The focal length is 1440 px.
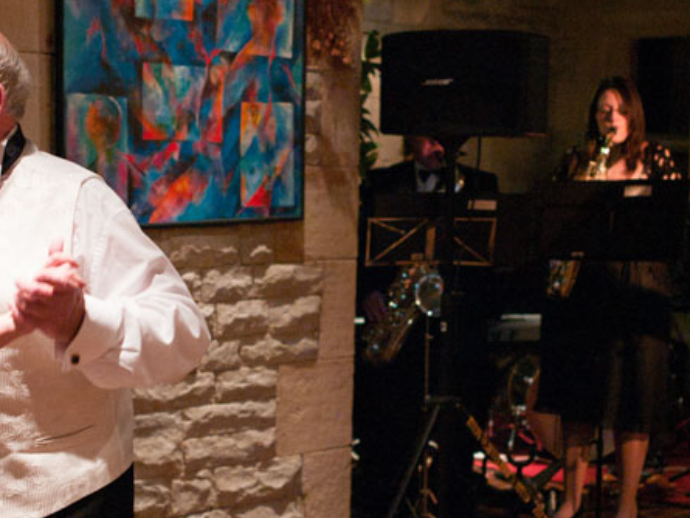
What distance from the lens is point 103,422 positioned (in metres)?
2.53

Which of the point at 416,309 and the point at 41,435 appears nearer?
the point at 41,435

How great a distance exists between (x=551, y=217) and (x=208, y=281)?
53.0 inches

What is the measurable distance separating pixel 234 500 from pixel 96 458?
2503 mm

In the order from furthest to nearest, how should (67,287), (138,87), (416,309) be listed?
(416,309) → (138,87) → (67,287)

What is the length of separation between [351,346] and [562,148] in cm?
580

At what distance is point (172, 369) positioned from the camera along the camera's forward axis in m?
2.44

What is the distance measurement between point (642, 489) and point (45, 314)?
5499mm

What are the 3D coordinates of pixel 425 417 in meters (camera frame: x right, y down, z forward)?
(0.29, 0.57, 5.18)

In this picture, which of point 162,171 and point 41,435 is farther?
point 162,171

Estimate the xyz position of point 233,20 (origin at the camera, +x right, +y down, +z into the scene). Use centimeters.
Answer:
(-37, -79, 484)

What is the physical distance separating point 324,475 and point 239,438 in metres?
0.47

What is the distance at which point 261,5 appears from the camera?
4.92 meters

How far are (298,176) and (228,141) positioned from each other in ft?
1.15

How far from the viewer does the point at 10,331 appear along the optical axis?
7.16 feet

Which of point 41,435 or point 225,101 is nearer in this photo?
point 41,435

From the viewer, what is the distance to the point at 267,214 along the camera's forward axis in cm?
498

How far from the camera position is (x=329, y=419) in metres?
5.29

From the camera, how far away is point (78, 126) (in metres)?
4.39

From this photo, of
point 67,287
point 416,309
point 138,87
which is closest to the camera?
point 67,287

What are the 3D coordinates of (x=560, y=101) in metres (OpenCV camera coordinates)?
(1.59, -1.16, 10.78)

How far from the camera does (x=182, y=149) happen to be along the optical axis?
4702 mm

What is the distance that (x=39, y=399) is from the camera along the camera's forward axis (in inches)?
96.7
